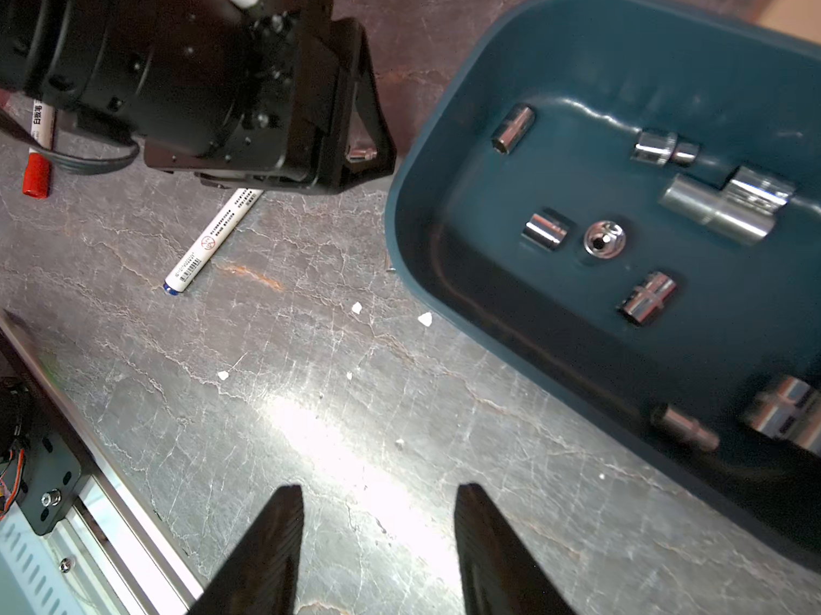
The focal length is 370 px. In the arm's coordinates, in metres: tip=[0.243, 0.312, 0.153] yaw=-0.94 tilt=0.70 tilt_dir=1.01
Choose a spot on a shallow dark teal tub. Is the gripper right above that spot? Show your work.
Shallow dark teal tub: pixel (616, 61)
Spot straight below the gripper: (442, 429)
Error right in the image ~ 0.103 m
Error up in the image ~ 0.185 m
Image right, in the arm's axes = (cos(yaw), sin(yaw)) = (cos(-0.94), sin(-0.94)) = (0.590, -0.808)
Image up, in the arm's axes = (-sin(yaw), cos(yaw)) = (0.808, 0.590)
Move = error right * image right + error up * image up = 0.103 * (0.590, -0.808) + 0.185 * (0.808, 0.590) = (0.210, 0.026) m
New position = tip + move = (0.243, 0.312) + (0.210, 0.026) = (0.453, 0.338) m
Distance to move = sqrt(0.210**2 + 0.026**2) = 0.212 m
Lined up (within 0.02 m)? 0.212 >= 0.02, so no
